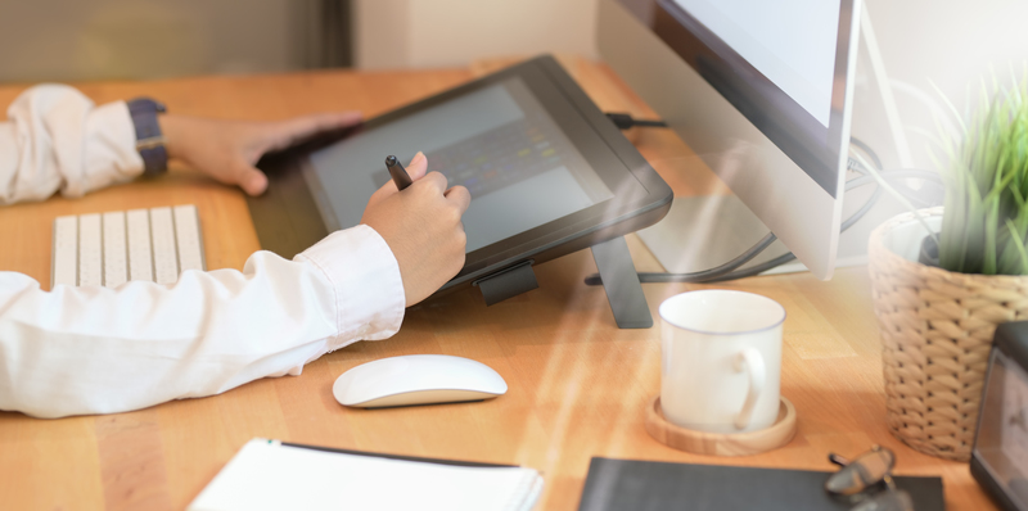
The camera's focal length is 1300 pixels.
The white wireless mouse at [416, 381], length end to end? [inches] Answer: 4 inches
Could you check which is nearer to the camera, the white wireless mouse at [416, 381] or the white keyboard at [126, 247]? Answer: the white wireless mouse
